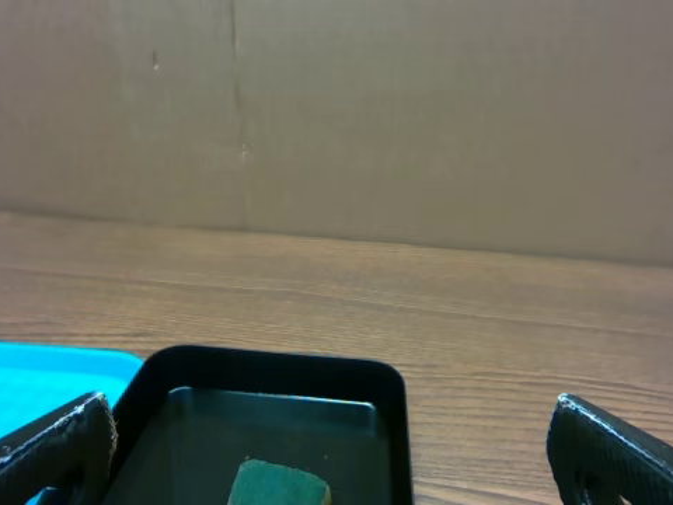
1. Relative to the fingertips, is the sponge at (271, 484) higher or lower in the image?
In the image, the sponge at (271, 484) appears lower than the fingertips.
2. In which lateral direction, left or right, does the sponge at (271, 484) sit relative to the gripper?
Going by the photo, left.
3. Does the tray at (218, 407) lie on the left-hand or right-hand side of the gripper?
I'm going with left.
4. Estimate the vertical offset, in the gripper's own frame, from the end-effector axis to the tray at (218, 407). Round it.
Go 7 in down.
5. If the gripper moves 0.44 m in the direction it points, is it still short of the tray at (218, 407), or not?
No
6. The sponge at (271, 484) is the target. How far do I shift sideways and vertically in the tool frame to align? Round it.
Go 1 in left and 6 in down.
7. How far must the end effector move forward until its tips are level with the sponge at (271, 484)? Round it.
4 in forward.
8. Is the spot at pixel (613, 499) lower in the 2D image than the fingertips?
Yes.
